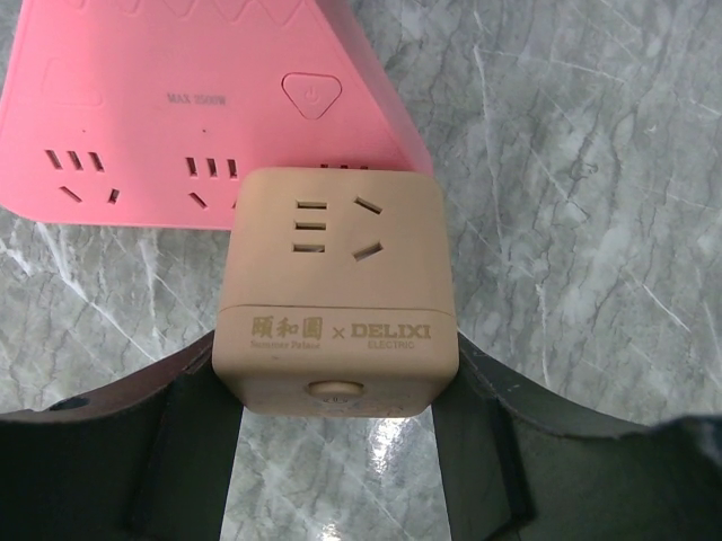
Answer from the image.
Operator: Determine whether the small button at (311, 92) is narrower than 3 cm. Format: JSON
Robot: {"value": true}
Operator: Which of these two is further from the camera: the pink triangular socket block at (141, 107), the beige cube adapter at (336, 327)? Format: JSON
Robot: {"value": "pink triangular socket block"}
Operator: Work out how far the small button at (311, 92) is from the camera's viewpoint. [centimeters] Round it. Format: JSON
Robot: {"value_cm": 12}
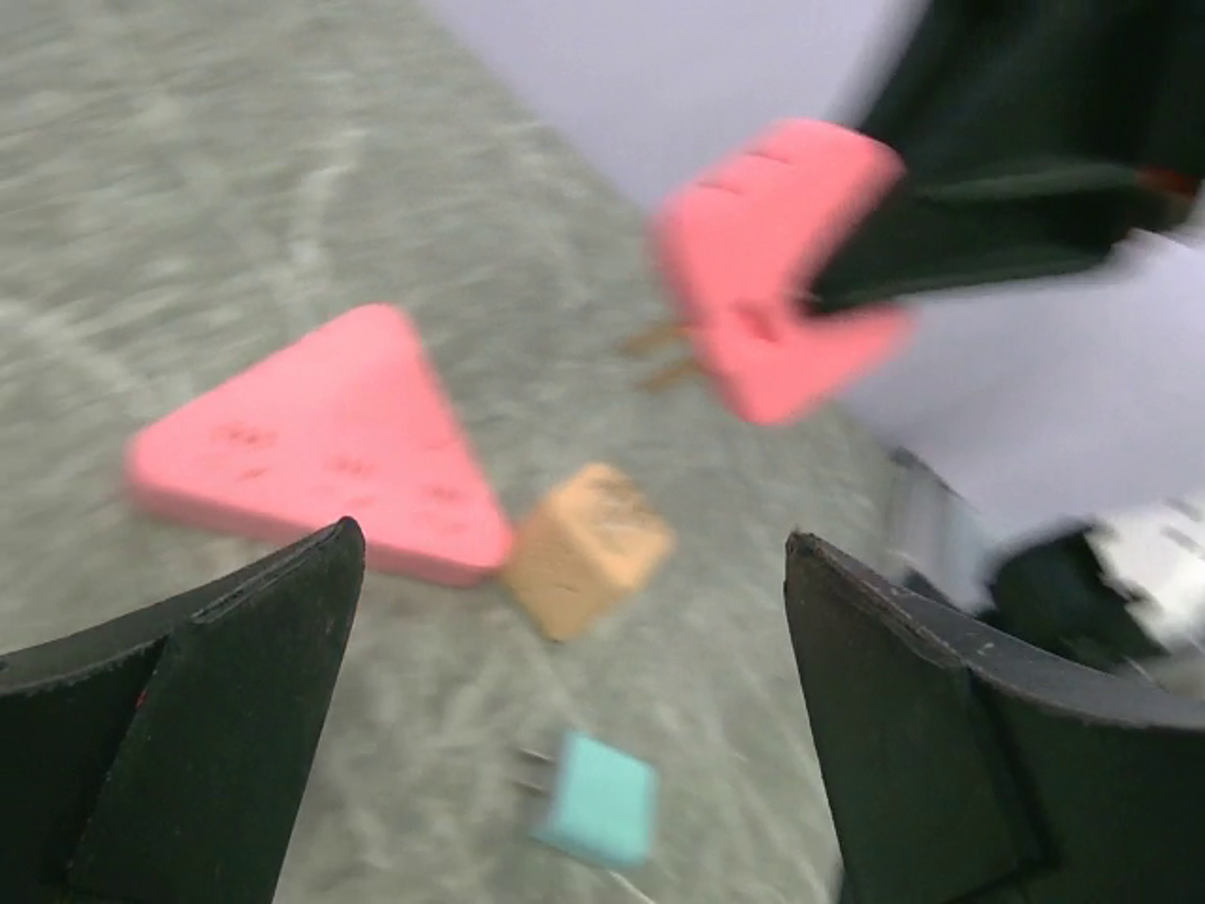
Operator: Determine whether the tan socket cube at (592, 545) is narrower than 4 cm. Format: JSON
Robot: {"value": false}
Operator: Work out how far the pink block at (341, 424) is from the camera's viewpoint. [centimeters] Round it. Format: JSON
Robot: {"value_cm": 31}
